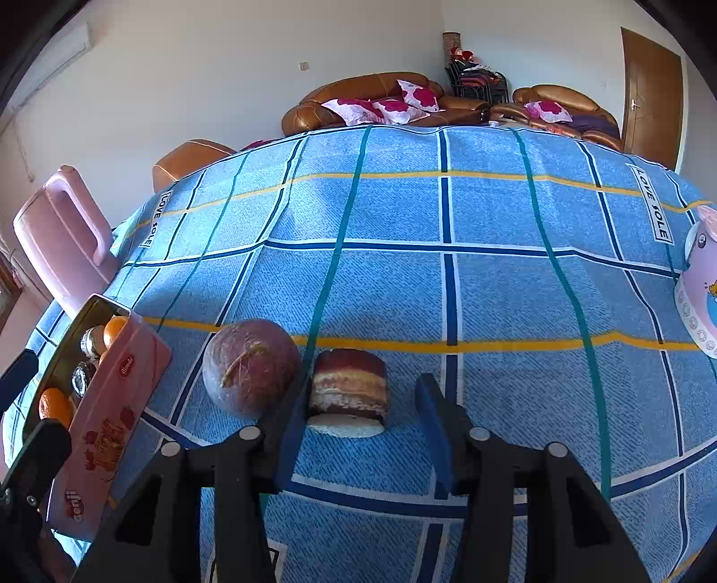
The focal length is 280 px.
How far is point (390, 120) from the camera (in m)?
1.833
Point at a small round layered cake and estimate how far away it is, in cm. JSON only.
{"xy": [349, 395], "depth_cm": 9.8}
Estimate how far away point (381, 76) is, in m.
2.074
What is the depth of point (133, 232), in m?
0.329
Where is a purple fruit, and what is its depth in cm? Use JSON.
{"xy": [252, 361], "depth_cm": 10.4}
